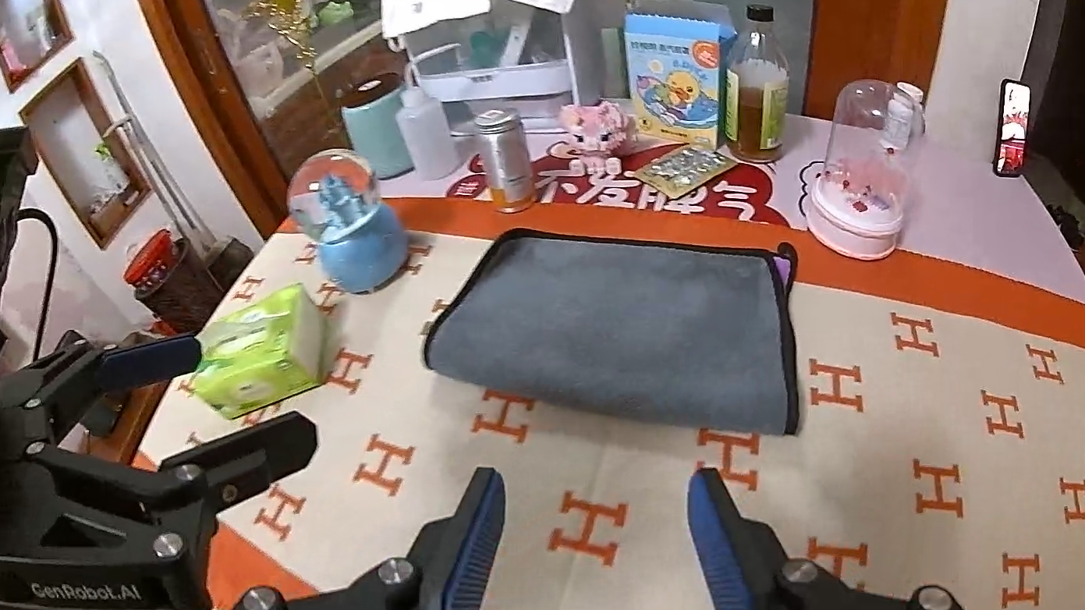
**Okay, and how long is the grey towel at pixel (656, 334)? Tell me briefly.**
Roughly 30.2 centimeters.

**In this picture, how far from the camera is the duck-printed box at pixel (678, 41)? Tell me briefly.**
Approximately 47.3 centimeters.

